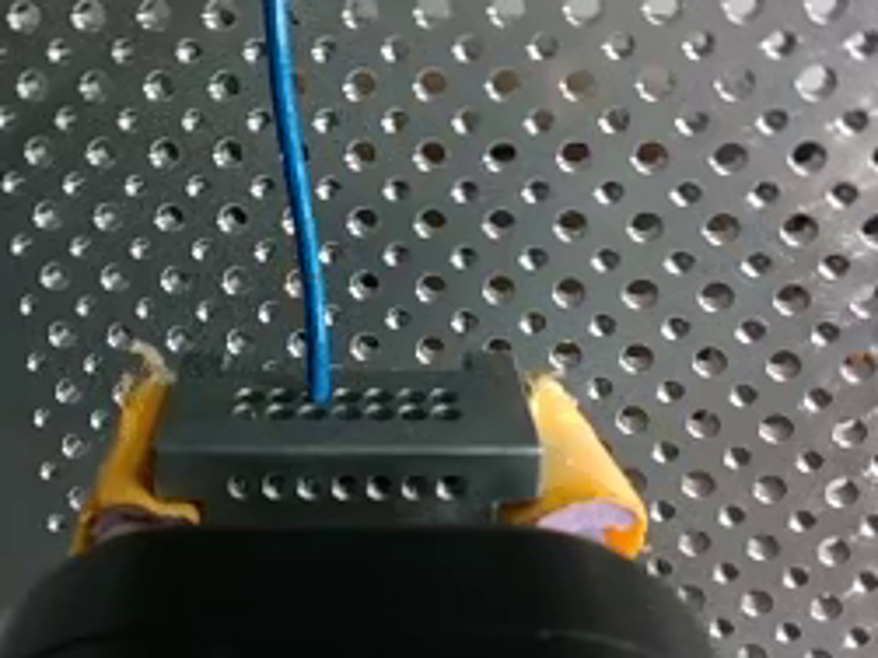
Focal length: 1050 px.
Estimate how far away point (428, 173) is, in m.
0.302
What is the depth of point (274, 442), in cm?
11.2
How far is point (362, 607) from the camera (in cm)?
7.7
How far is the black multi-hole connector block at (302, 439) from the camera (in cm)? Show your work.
Physical span: about 4.0 cm
Edges: (159, 439), (536, 439)
Span in the image = 536 - 159 = 377 px
Depth = focal length * physical span / span in the image = 1050 * 4.0 / 377 = 11.1 cm
